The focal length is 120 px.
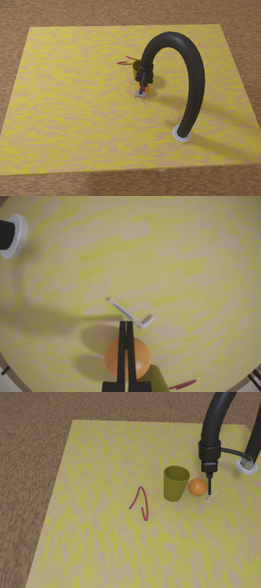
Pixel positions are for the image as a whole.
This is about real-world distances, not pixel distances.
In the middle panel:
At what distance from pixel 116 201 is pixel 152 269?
0.371 feet

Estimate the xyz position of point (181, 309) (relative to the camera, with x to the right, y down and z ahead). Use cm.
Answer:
(7.8, 2.5, 16.6)

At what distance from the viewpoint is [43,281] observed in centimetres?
15.3

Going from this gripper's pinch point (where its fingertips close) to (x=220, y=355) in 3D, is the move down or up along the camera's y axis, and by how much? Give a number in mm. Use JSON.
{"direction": "down", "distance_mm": 115}

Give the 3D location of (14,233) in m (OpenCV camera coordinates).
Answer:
(-0.203, -0.106, 0.109)

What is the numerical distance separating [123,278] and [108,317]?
61 millimetres

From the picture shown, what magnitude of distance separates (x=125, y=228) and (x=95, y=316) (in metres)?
0.133

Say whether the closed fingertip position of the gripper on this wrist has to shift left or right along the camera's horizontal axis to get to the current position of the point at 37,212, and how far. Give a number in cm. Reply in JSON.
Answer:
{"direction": "left", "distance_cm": 15.8}

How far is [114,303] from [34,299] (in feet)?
0.501

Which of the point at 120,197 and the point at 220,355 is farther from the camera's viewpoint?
the point at 220,355

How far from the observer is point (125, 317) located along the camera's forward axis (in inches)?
6.61

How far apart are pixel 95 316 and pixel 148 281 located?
0.094 meters

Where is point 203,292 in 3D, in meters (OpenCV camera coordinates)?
(0.118, -0.002, 0.160)

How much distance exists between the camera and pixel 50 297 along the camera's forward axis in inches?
6.28

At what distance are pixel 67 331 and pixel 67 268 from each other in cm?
10.6

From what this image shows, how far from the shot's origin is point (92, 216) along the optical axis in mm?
132

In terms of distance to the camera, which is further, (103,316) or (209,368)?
(209,368)

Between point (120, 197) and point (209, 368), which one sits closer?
point (120, 197)

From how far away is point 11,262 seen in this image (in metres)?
0.140

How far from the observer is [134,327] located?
17.2 cm

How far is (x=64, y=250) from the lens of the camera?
0.467 feet

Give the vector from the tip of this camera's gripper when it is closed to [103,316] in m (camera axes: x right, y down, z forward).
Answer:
(-0.034, -0.006, 0.012)

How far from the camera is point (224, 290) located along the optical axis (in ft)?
0.524

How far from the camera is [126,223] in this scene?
0.136 metres

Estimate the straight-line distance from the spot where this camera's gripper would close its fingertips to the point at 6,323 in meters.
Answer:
0.329
